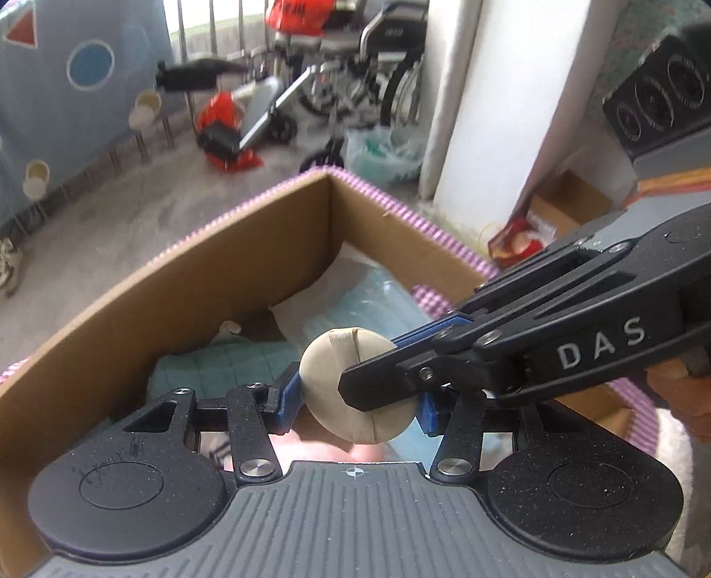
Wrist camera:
Which one is closer up, the point at <545, 174> or the point at <192, 517>?
A) the point at <192, 517> B) the point at <545, 174>
A
How far into the scene is the point at <632, 175>, counting from the camera?
A) 136 inches B) 66 inches C) 32 inches
C
Where along the depth axis is the point at <606, 92>, counting from the camera?
A) 5 inches B) 9 inches C) 29 inches D) 17 inches
C
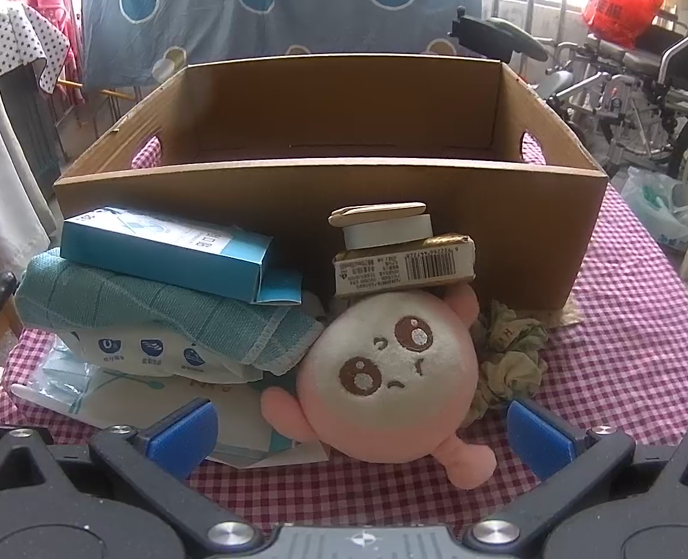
Which one is closer up, the point at <529, 216> or the point at <405, 558>?
A) the point at <405, 558> B) the point at <529, 216>
A
How far into the scene is the point at <288, 273>, counting from the camera?
A) 9 inches B) 14 inches
A
Where along the depth axis is the point at <4, 274>, counting from the camera?
A) 12 inches B) 17 inches C) 24 inches
B
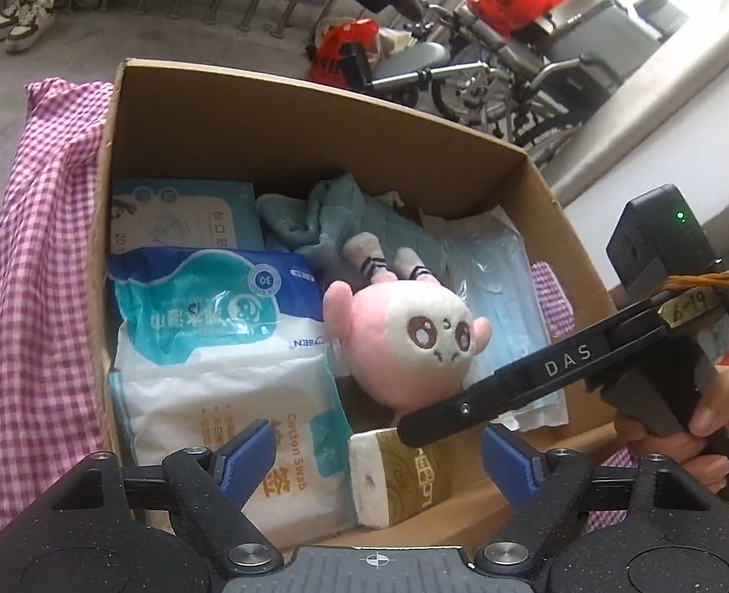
Which one is closer up, the point at <665, 306> or the point at <77, 301>?
A) the point at <77, 301> B) the point at <665, 306>
B
How far into the scene is the point at <187, 313>, counting from the camera?
A) 8 inches B) 4 inches
A
Where along the depth axis is the point at <365, 355>, counting from the camera?
A) 10 inches B) 4 inches C) 6 inches
A
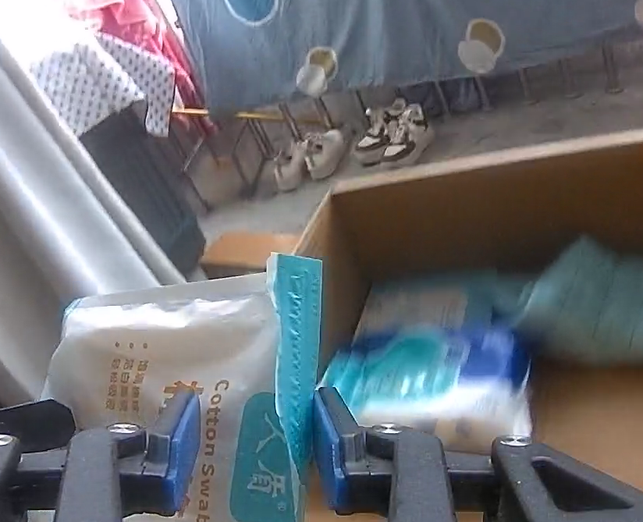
Which one is closer up, the point at <59, 160> or the point at <131, 403>?
A) the point at <131, 403> B) the point at <59, 160>
A
How far into the scene is the point at <507, 398>, counting from the camera?
A) 12 inches B) 18 inches
A
Where along the depth axis is the point at <216, 147>, counting from the camera?
A) 80 inches B) 121 inches
A
